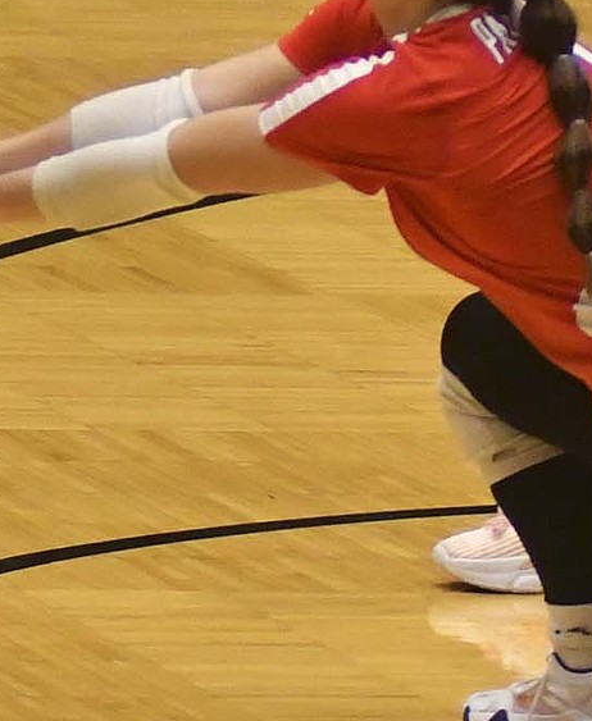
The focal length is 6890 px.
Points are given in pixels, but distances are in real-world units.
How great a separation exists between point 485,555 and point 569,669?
33.7 inches

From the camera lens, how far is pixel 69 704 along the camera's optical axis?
6.84 m

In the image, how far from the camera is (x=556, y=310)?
636 centimetres

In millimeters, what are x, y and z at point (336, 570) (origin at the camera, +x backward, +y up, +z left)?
(-7654, -233, -45)

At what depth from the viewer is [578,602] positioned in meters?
6.79

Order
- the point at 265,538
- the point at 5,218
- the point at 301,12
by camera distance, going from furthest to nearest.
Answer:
1. the point at 301,12
2. the point at 265,538
3. the point at 5,218

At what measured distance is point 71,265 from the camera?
980 cm

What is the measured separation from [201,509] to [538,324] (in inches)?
62.1

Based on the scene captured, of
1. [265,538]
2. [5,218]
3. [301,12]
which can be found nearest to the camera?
[5,218]

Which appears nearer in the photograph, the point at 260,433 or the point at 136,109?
the point at 136,109

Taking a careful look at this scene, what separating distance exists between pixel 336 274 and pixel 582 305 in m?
3.45

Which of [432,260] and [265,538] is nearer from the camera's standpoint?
[432,260]

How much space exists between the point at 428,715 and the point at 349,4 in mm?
722

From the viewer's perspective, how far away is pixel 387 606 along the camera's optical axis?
24.6 feet

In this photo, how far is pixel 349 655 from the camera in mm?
7203

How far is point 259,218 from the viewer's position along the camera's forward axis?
10303mm

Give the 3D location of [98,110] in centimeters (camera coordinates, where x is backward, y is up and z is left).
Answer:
(-683, 25, 20)

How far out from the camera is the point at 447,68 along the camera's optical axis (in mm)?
6219

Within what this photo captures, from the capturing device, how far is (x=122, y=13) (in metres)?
12.4

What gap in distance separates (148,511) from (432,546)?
330 mm

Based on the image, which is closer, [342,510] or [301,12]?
[342,510]

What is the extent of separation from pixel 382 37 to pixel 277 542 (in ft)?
3.52

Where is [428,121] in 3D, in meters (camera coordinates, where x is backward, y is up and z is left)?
(-6.18, 0.21, -0.12)
